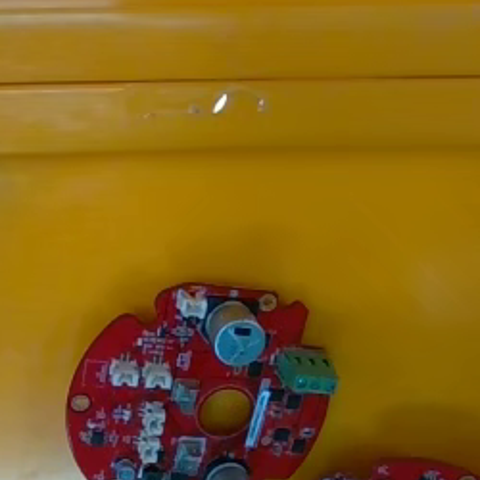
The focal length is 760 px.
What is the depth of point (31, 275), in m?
0.247
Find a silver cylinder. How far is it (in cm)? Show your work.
Position in the image: (233, 333)
Edge pixels: (220, 304), (249, 361)
Size in pixels = √((249 - 220)² + (361 - 304)²) = 64 px
Actual size ≈ 2.0 cm
Distance from the camera = focal length × actual size / size in pixels = 760 × 2.0 / 64 = 23.8 cm
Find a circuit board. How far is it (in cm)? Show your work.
Position in the image: (137, 404)
Edge pixels: (81, 470), (300, 343)
Size in pixels = √((300 - 81)² + (470 - 343)²) = 253 px
Actual size ≈ 8.7 cm
Distance from the camera = focal length × actual size / size in pixels = 760 × 8.7 / 253 = 26.1 cm
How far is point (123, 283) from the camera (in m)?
0.249
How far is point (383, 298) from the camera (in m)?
0.254
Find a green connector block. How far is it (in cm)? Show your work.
Position in the image: (300, 371)
Edge pixels: (277, 371), (335, 371)
Size in pixels = 335 - 277 = 58 px
Actual size ≈ 1.9 cm
Distance from the camera = focal length × actual size / size in pixels = 760 × 1.9 / 58 = 24.9 cm
